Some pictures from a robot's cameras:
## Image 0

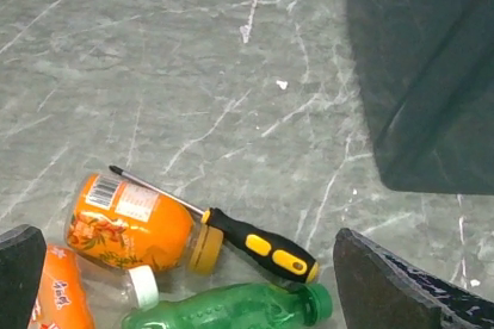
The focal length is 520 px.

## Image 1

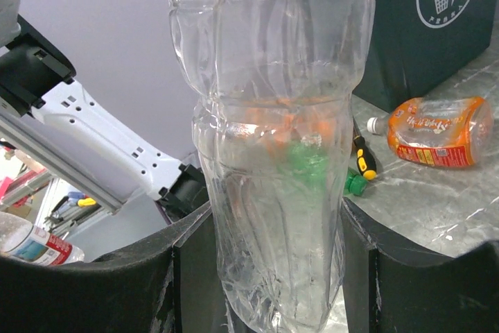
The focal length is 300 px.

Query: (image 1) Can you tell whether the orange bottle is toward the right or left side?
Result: right
